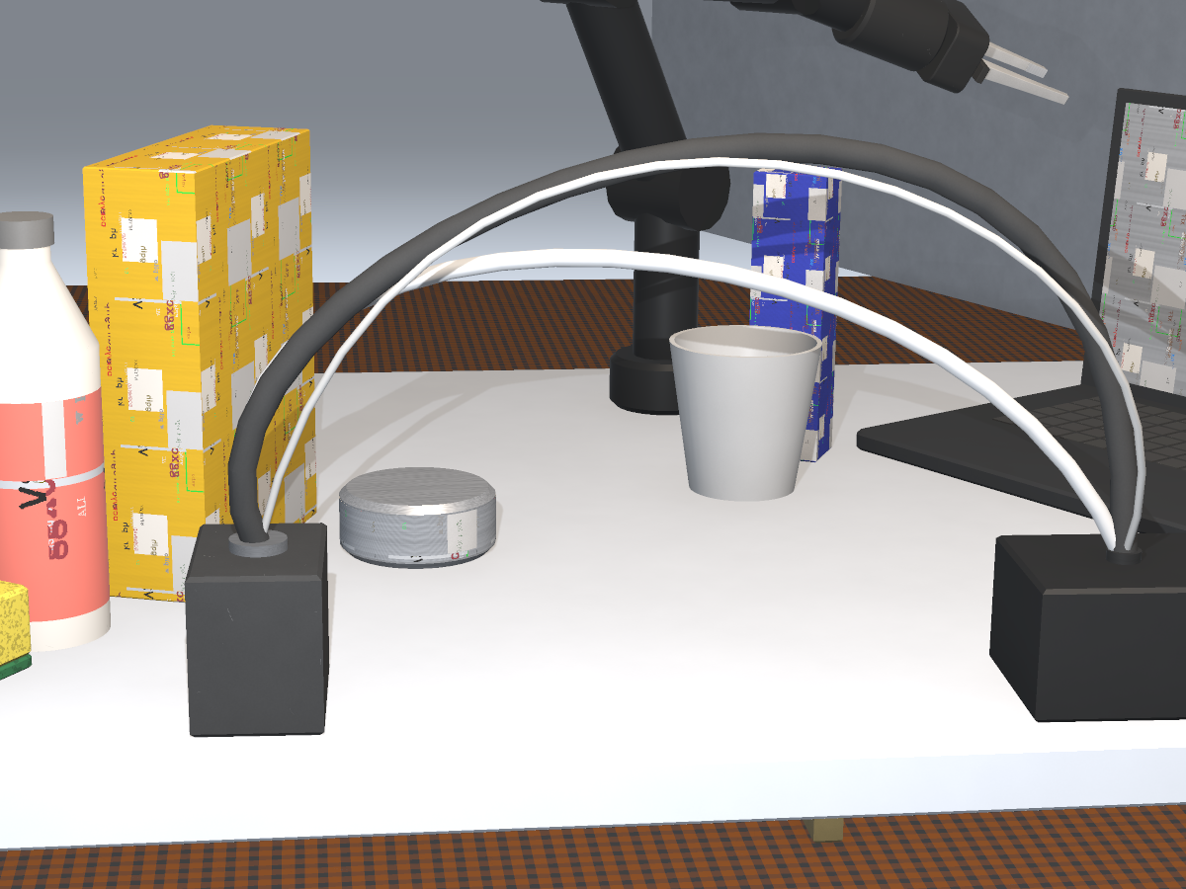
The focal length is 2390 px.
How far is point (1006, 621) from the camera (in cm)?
111.1
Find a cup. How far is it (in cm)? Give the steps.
Pixel: (743, 407)
Edge pixels: (679, 413), (807, 413)
Size in pixels = 807 - 679 = 128 px
Real size ~ 7.5 cm
Distance = focal length * real size / size in pixels = 2390 * 7.5 / 128 = 140.0 cm
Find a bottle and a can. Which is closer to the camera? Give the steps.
Bottle: pixel (49, 444), depth ~ 111.7 cm
Can: pixel (417, 518), depth ~ 126.0 cm
Depths: 111.7 < 126.0
Closer to the camera: bottle
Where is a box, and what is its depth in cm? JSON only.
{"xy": [196, 335], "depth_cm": 117.4}
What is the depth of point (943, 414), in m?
1.563
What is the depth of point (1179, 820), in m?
2.735
